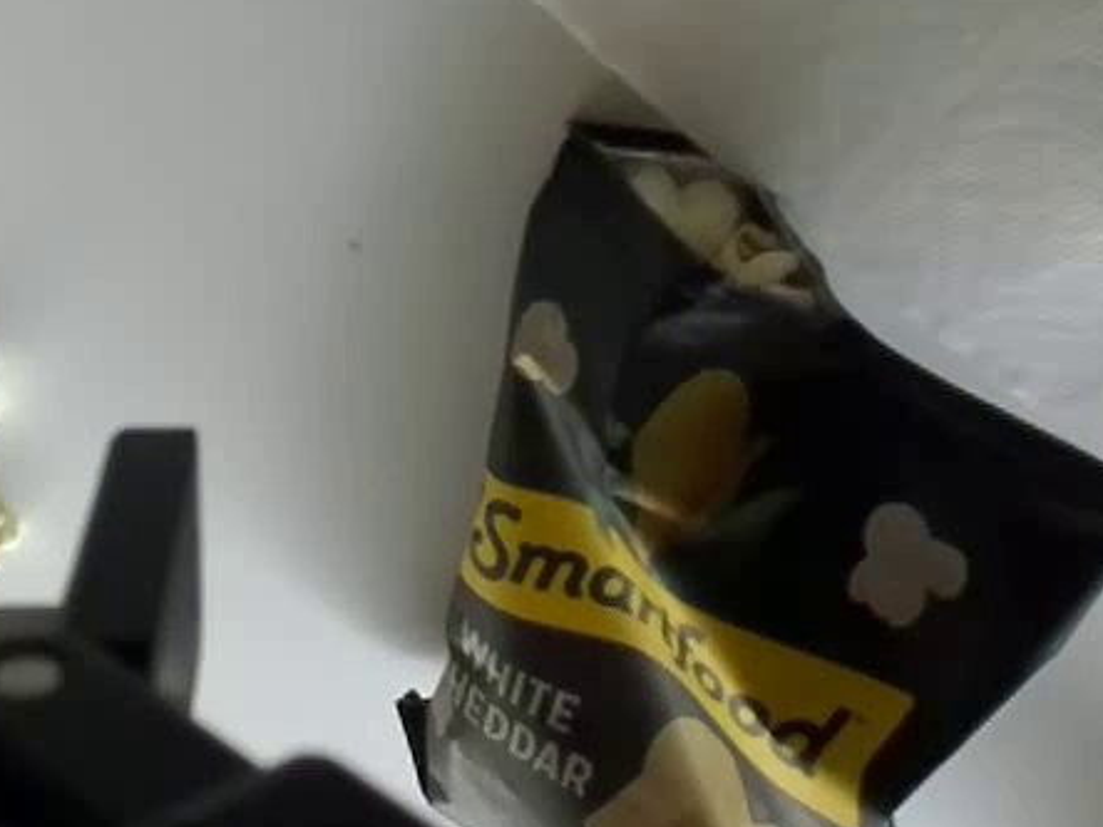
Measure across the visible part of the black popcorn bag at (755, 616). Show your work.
Actual span ≈ 9.7 cm
Edge pixels: (490, 425), (950, 756)
Span in pixels = √((950 − 490)² + (756 − 425)²) = 567 px
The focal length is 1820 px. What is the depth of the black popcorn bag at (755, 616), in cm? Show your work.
Distance from the camera = focal length × actual span / span in pixels = 1820 × 9.7 / 567 = 31.1 cm
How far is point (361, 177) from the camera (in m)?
0.34
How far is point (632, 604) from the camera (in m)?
0.33
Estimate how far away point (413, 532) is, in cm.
39.5
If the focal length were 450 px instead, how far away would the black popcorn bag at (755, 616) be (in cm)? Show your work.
Distance from the camera = focal length × actual span / span in pixels = 450 × 9.7 / 567 = 7.7 cm
